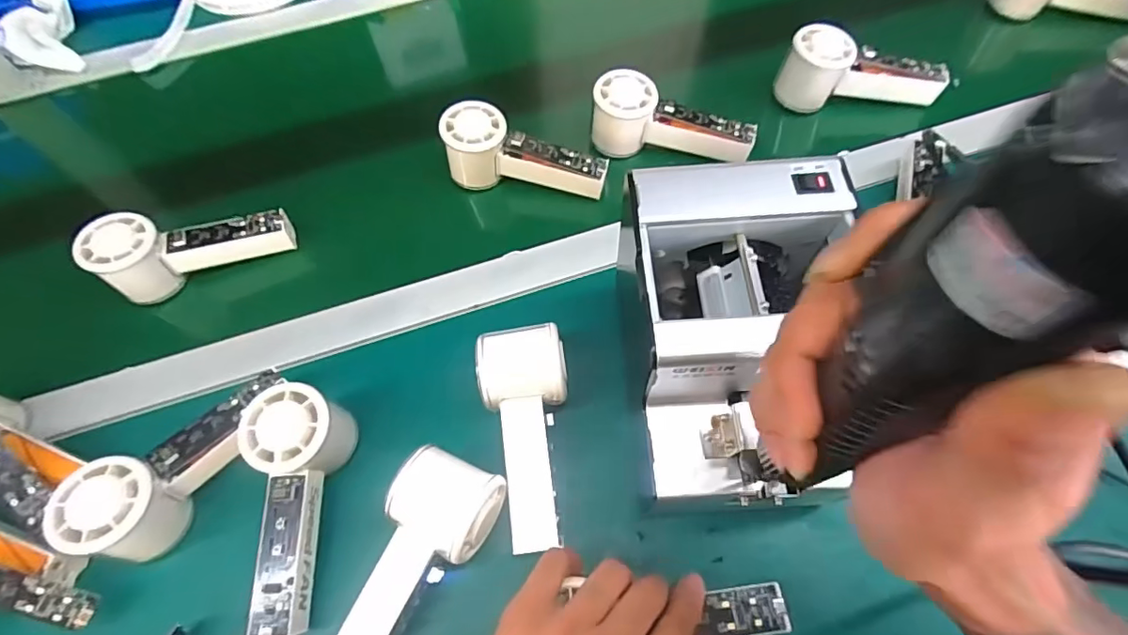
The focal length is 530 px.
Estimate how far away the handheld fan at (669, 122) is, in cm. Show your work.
Edge pixels: (591, 122), (757, 129)
True size ≈ 15.5 cm
Size in the image = √((757 − 591)² + (129 − 122)²) = 166 px
Depth = focal length × true size ÷ size in the image = 530 × 15.5 ÷ 166 = 49.5 cm
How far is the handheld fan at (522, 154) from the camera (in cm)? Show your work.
Edge pixels: (445, 147), (608, 160)
True size ≈ 14.8 cm
Size in the image = √((608 − 445)² + (160 − 147)²) = 164 px
Depth = focal length × true size ÷ size in the image = 530 × 14.8 ÷ 164 = 47.8 cm
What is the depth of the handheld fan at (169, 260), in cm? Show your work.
Edge pixels: (71, 251), (298, 247)
True size ≈ 19.2 cm
Size in the image = √((298 − 71)² + (251 − 247)²) = 227 px
Depth = focal length × true size ÷ size in the image = 530 × 19.2 ÷ 227 = 44.8 cm
